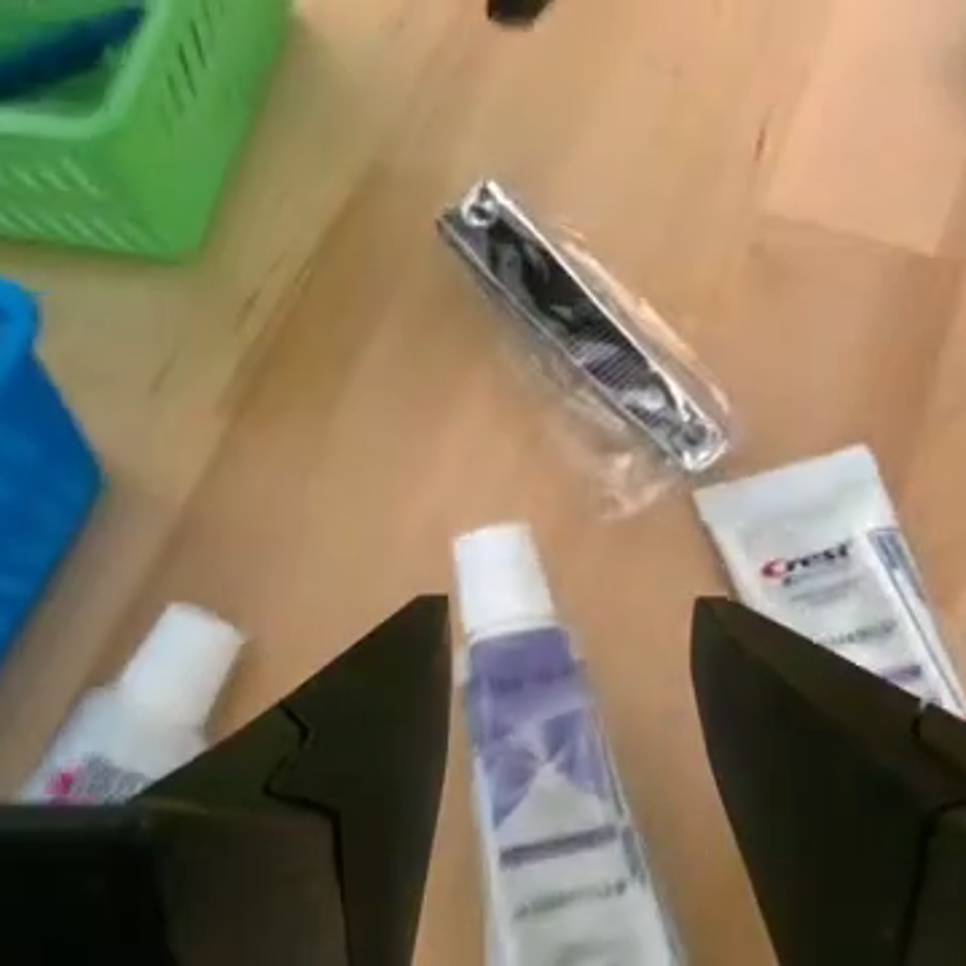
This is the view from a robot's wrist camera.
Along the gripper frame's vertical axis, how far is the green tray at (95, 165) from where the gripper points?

Move the gripper 5.7 cm up.

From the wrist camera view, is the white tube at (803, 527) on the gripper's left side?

No

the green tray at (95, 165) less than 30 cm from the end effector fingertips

Yes

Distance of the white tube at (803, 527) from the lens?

16.7 cm or so.

